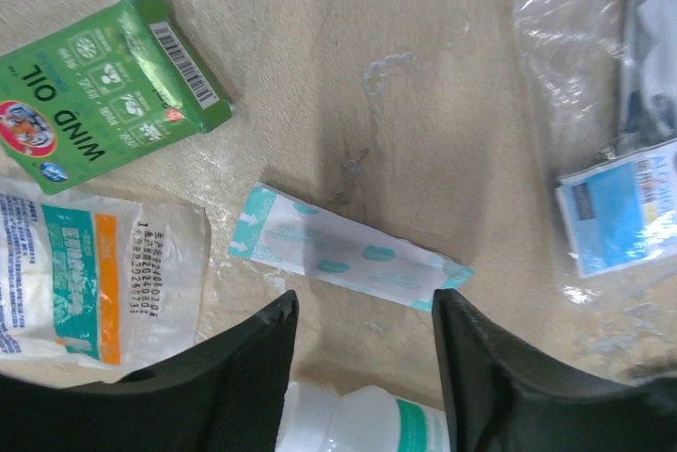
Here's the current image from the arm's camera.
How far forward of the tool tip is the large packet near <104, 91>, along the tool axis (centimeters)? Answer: 1.2
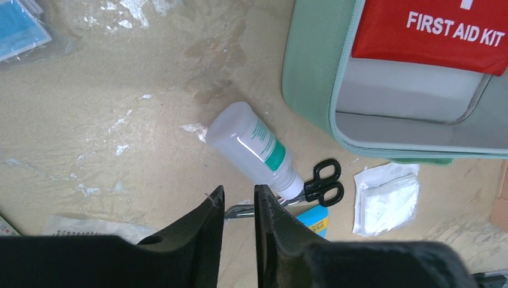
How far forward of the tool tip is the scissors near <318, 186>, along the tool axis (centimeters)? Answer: 8.2
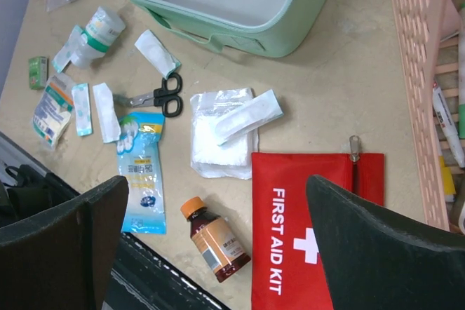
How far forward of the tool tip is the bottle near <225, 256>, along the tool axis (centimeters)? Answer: 3.6
